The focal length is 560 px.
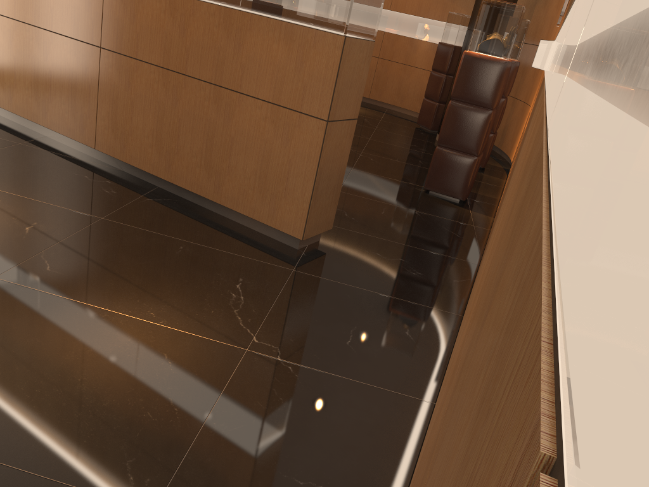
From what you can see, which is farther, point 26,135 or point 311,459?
point 26,135

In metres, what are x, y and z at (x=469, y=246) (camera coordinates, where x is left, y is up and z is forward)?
(-1.23, -0.03, 4.78)

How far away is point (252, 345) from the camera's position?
2761 millimetres

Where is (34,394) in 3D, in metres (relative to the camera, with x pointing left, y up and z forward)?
(1.11, -0.58, 2.15)

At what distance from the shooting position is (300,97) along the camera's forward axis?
3.61 meters

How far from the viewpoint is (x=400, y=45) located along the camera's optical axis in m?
11.3

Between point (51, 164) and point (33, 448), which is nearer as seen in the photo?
point (33, 448)

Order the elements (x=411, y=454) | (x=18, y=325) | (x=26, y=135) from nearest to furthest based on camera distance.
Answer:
(x=411, y=454)
(x=18, y=325)
(x=26, y=135)

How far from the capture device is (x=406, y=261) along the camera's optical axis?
4.18 metres

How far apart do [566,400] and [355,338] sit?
2.87 meters

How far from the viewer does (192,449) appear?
2065mm

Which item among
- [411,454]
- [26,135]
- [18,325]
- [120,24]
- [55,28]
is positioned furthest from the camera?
[26,135]

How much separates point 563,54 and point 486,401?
139cm

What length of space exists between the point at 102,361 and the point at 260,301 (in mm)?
978

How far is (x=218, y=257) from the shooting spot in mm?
3577

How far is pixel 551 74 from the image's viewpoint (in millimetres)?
2200

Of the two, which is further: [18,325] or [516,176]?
[18,325]

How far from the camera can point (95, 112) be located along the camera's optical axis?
464 centimetres

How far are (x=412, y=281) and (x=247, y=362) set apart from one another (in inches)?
62.9

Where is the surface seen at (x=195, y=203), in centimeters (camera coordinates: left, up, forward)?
(100, 31, 437)

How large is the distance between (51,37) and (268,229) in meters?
2.57

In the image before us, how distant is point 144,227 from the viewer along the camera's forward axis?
3754 mm

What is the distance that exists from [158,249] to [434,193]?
3516 millimetres
